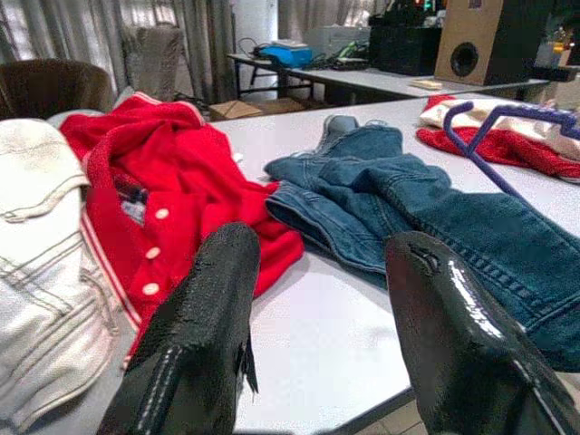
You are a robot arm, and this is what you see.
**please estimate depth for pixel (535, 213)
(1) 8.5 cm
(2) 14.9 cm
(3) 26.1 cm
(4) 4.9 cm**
(3) 26.1 cm

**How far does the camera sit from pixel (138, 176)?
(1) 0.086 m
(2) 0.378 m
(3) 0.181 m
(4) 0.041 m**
(2) 0.378 m

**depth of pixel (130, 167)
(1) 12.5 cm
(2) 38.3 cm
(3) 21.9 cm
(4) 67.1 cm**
(2) 38.3 cm

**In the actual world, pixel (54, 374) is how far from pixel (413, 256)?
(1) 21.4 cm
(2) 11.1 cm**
(1) 21.4 cm

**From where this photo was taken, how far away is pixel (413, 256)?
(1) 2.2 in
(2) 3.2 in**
(2) 3.2 in

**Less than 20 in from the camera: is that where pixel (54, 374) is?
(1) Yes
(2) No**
(1) Yes

